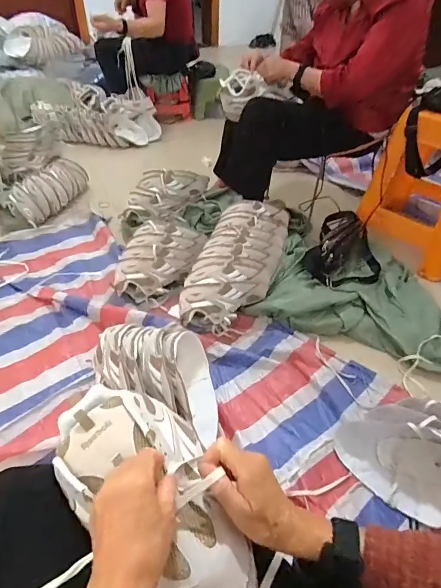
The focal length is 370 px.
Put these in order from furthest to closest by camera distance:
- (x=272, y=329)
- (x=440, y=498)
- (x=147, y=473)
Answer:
1. (x=272, y=329)
2. (x=440, y=498)
3. (x=147, y=473)

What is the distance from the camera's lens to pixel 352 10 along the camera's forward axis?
1141mm

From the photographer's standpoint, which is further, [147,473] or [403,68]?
[403,68]

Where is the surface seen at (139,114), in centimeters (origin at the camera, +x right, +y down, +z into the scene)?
(-43.0, -95.9, 197.5)

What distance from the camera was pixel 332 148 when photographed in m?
1.294

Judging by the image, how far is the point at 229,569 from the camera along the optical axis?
0.332 meters

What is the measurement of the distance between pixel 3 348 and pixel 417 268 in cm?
127.1

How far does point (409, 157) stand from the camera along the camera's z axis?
45.74 inches

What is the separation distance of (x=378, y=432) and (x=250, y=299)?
45.6cm

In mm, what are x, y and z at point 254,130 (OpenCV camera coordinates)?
(112, -547, 1238)

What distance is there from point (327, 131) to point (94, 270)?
3.005ft

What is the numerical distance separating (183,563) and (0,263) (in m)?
1.161

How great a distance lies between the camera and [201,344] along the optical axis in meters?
0.913

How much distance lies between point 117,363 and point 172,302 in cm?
32.5

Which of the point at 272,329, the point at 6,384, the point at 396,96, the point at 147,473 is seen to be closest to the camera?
the point at 147,473

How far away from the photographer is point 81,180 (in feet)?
5.062

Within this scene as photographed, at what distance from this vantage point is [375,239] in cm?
123.2

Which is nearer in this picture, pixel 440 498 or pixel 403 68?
pixel 440 498

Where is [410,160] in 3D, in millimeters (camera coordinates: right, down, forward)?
(603, -423, 1173)

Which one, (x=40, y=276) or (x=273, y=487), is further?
(x=40, y=276)

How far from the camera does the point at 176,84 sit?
80.97 inches

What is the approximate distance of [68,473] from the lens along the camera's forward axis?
37.9cm

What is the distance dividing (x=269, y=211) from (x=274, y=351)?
1.678 ft
